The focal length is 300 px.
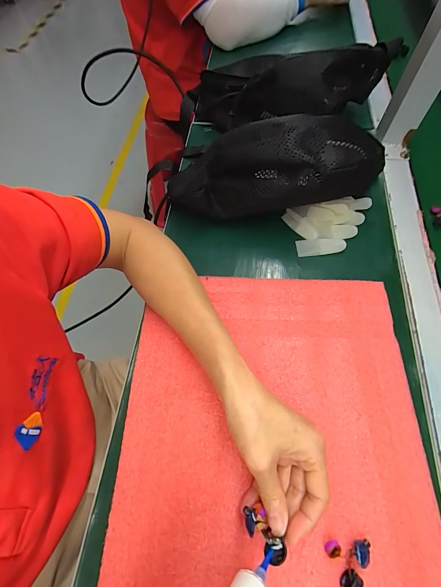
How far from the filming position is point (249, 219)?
38.7 centimetres

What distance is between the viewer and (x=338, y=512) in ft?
0.797

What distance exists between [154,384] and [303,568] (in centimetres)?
18.9

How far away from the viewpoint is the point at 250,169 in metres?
0.338

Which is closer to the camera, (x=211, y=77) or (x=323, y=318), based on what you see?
(x=323, y=318)

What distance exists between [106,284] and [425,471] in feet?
2.112

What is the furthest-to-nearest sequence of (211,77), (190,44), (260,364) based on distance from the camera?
(190,44) > (211,77) > (260,364)

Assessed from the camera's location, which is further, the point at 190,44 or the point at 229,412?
the point at 190,44

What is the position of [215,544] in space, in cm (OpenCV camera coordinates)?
(-0.4, 19.9, 23.6)

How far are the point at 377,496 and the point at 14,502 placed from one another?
287 millimetres

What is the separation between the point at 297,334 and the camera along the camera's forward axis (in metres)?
0.315

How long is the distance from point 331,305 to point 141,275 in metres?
0.206

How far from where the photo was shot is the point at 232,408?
0.736 ft

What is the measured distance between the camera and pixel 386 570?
22.5 cm

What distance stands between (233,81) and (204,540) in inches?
22.28

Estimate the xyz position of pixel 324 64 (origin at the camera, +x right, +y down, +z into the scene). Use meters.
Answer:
(0.134, -0.295, 0.384)

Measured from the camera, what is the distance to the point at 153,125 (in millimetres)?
1096

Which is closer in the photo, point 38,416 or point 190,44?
point 38,416

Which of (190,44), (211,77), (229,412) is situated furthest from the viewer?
(190,44)

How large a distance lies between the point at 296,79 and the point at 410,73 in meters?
0.143

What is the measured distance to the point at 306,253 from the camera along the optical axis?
0.371 m

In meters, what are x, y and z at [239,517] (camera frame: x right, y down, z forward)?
(0.016, 0.184, 0.245)

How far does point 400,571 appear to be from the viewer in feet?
0.737
